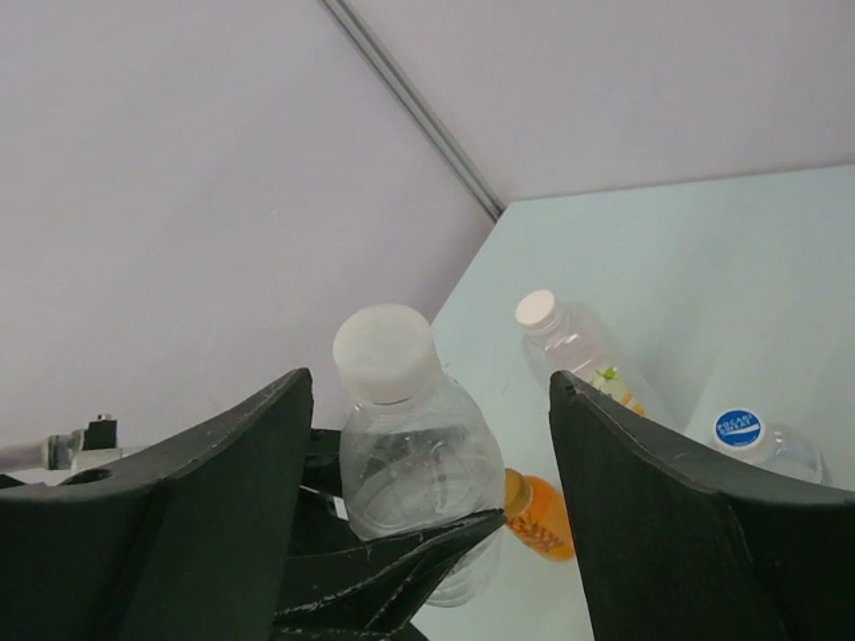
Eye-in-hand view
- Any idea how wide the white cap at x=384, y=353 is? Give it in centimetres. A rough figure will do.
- 3 centimeters
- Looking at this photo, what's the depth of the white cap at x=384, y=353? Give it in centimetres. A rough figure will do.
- 17 centimeters
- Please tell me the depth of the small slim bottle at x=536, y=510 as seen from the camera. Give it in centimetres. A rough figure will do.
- 49 centimeters
